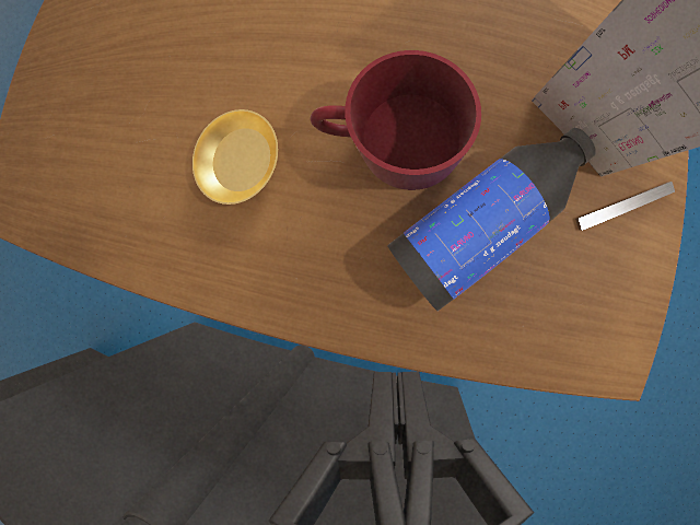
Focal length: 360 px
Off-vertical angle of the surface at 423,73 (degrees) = 1 degree
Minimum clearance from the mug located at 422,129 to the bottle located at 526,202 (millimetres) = 15 mm
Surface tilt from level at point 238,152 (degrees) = 0 degrees
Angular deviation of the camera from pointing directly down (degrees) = 9 degrees
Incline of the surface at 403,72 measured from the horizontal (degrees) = 89 degrees
